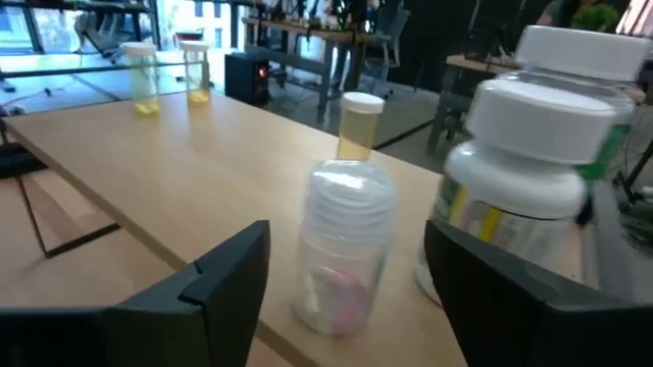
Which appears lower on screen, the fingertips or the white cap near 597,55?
the fingertips
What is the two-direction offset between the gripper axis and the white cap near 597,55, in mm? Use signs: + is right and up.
[+107, +56]
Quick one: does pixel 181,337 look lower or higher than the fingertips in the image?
lower
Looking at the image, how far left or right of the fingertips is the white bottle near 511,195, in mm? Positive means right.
+51
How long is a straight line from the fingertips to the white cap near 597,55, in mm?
133
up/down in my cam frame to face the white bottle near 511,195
up
